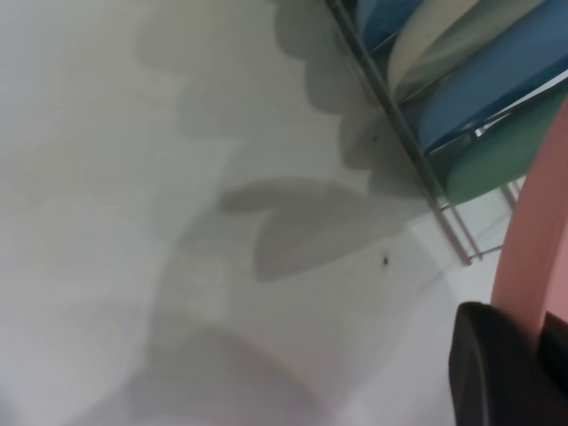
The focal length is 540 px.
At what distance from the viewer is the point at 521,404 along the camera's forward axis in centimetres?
8.6

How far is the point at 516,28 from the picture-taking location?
24.9 cm

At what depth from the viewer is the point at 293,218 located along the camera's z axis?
0.287m

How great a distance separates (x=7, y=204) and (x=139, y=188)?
5.3 centimetres

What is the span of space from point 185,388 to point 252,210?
3.57 inches

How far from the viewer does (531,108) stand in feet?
0.876

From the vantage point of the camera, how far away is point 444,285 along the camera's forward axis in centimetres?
34.7

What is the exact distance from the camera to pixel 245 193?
27.3 centimetres

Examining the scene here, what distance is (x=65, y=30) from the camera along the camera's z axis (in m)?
0.238

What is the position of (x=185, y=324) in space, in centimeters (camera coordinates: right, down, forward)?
(-4.5, 4.6, 23.6)

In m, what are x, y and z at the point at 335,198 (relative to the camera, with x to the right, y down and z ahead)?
(0.026, -0.012, 0.310)

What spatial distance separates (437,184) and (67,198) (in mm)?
230

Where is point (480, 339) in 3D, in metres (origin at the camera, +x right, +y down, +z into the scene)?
(0.037, 0.024, 0.107)

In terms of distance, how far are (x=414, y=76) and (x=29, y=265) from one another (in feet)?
0.697

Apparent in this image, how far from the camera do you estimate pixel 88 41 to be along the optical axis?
24.4cm

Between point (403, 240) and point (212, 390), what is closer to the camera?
point (212, 390)

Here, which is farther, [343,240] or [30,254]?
[343,240]

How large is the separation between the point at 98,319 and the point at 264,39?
7.07 inches

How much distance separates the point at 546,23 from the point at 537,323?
7.02 inches

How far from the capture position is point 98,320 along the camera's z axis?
0.707 ft
